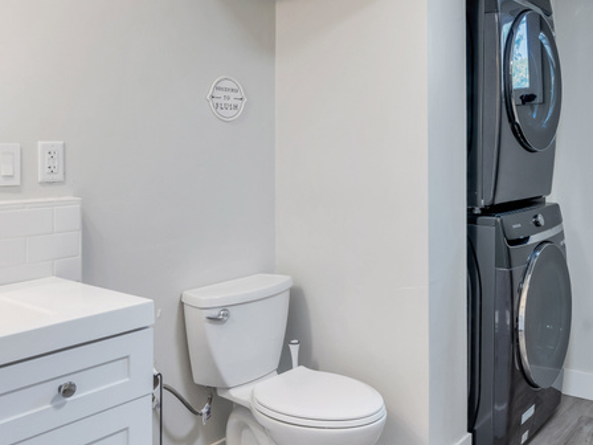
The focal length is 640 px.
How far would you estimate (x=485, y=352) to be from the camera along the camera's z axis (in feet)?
8.39

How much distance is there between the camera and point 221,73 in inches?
98.7

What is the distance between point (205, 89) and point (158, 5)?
0.35 metres

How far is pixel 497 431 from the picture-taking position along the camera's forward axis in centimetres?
257

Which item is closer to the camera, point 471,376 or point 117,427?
point 117,427

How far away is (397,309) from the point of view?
240 centimetres

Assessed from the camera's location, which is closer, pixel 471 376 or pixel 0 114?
pixel 0 114

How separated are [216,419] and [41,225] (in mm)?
1056

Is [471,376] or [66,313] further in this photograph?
[471,376]

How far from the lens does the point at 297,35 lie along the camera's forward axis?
2.59 metres

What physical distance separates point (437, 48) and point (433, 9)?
14 centimetres

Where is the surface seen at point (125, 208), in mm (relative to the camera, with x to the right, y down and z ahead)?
(-564, -60, 2292)

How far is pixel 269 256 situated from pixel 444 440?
3.30 ft

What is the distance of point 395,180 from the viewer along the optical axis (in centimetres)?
233

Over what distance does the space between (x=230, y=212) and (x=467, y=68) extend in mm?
1118

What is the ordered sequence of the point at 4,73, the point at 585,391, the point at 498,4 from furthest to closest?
the point at 585,391 > the point at 498,4 > the point at 4,73

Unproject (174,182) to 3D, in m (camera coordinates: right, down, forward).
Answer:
(-0.43, -0.16, 2.41)

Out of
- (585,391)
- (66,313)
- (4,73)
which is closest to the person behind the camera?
(66,313)

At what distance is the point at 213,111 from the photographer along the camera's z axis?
2495mm

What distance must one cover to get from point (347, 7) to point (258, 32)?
16.3 inches

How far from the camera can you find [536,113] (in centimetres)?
264

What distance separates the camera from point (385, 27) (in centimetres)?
229

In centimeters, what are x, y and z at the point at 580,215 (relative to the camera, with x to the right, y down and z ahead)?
(146, -3, 310)
